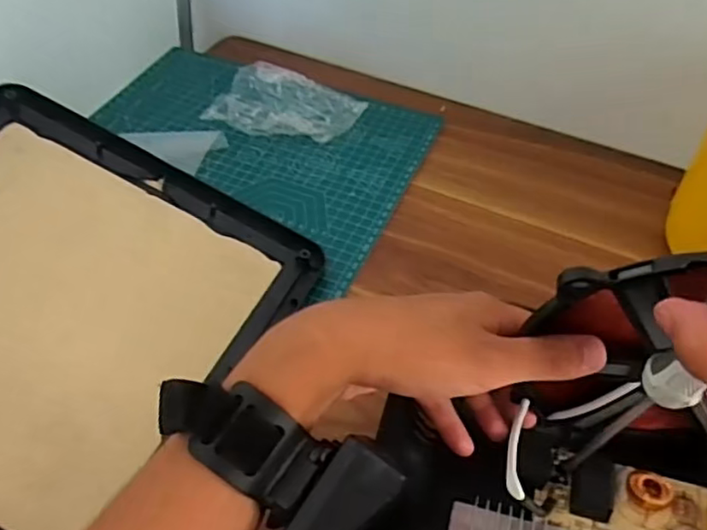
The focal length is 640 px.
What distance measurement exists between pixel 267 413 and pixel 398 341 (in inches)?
2.48

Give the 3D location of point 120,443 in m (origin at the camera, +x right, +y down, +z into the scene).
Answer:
(-0.136, 0.104, 0.376)

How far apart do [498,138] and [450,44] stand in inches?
4.55

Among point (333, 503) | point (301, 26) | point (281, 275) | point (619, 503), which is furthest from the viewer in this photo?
point (301, 26)

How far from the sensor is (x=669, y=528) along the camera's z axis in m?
0.334

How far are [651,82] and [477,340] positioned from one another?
39.2 centimetres

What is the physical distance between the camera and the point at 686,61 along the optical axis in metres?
0.546

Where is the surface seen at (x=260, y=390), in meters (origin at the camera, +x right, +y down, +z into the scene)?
(-0.039, 0.052, 0.268)

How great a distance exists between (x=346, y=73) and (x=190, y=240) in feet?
0.972

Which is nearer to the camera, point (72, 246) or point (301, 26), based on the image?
point (72, 246)

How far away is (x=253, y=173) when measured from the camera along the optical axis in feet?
1.807

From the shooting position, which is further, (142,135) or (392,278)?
(142,135)

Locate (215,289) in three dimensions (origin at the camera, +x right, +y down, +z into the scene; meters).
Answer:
(-0.095, 0.017, 0.440)

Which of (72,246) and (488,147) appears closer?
(72,246)

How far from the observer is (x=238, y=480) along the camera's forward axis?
0.846ft

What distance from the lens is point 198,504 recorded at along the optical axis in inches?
10.19

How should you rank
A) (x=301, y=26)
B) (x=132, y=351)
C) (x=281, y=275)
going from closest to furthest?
(x=132, y=351), (x=281, y=275), (x=301, y=26)

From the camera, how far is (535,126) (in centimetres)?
60.7

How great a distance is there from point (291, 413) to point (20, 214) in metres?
0.270

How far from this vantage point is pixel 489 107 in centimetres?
62.9

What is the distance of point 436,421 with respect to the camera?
0.351 m

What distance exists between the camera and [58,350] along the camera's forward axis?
38.7 cm

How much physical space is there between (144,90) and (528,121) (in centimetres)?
37.1
